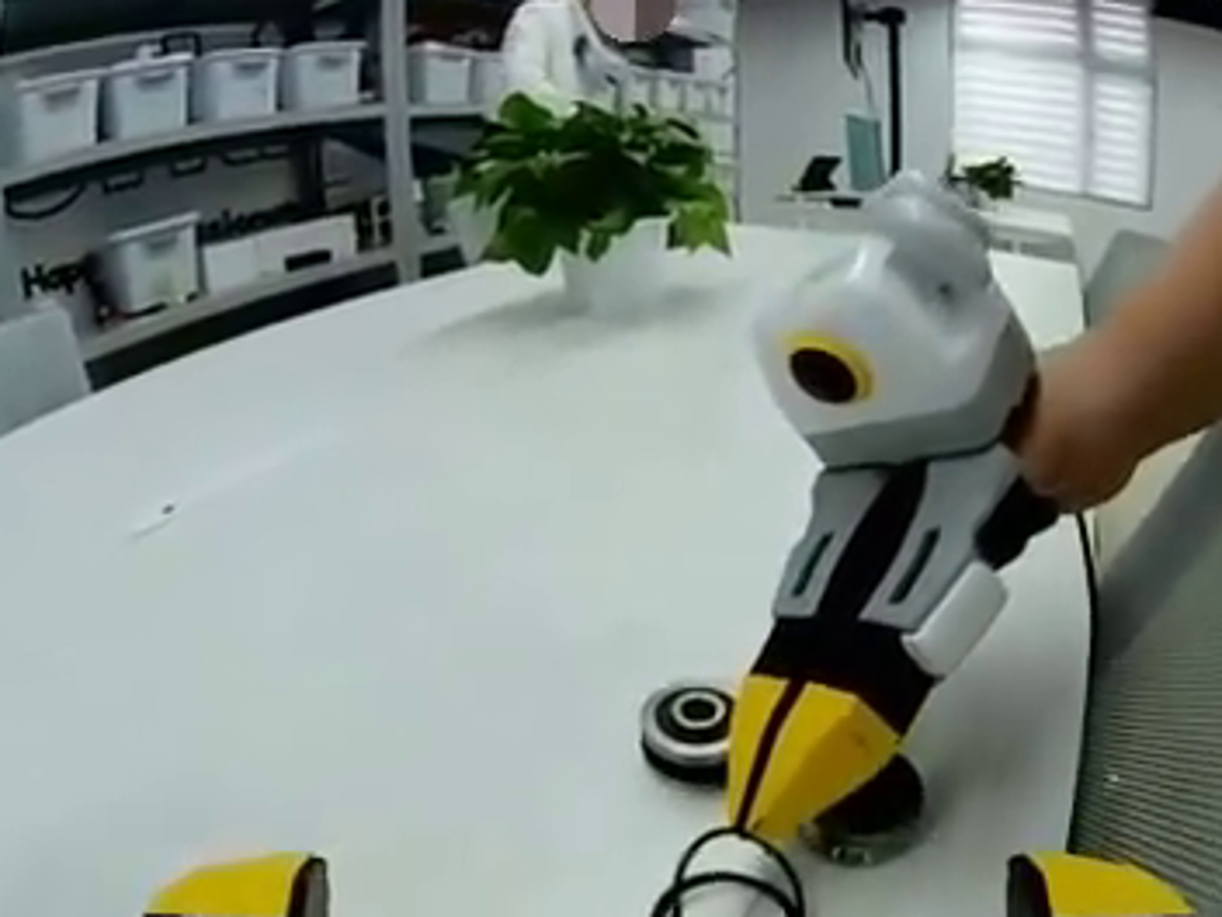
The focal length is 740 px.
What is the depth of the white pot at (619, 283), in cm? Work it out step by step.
Real size ≈ 13.9 cm
Opposite edges: (569, 296), (665, 256)
Size in pixels = √((665 − 569)² + (296 − 256)²) = 104 px
Distance = focal length × real size / size in pixels = 740 × 13.9 / 104 = 98.9 cm
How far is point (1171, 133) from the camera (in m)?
3.84
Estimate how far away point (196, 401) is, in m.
0.71
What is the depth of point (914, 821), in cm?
22.0
